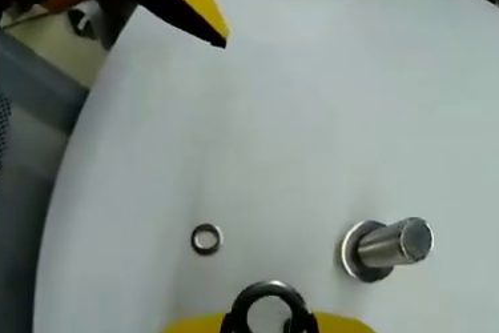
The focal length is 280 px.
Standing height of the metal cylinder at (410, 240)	7 cm
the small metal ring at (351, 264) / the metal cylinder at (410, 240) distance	5 cm
